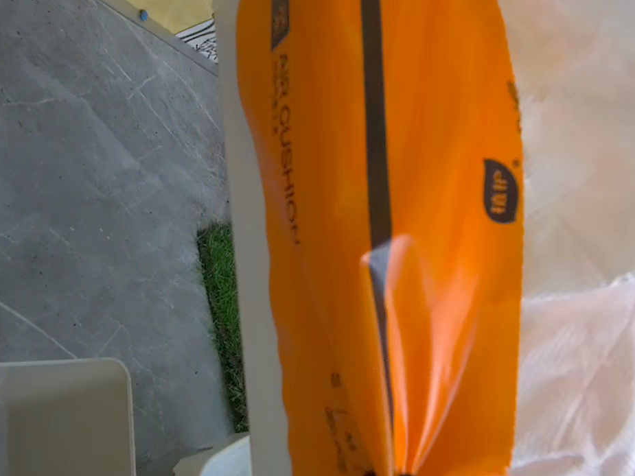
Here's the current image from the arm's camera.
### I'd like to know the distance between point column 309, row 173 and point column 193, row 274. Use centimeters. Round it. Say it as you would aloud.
Forty-six centimetres

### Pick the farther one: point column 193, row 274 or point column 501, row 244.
Point column 193, row 274

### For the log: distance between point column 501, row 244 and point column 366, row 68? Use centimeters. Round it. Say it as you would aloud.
Four centimetres

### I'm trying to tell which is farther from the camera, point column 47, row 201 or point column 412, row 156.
Point column 47, row 201

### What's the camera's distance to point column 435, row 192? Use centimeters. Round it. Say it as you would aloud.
Nine centimetres

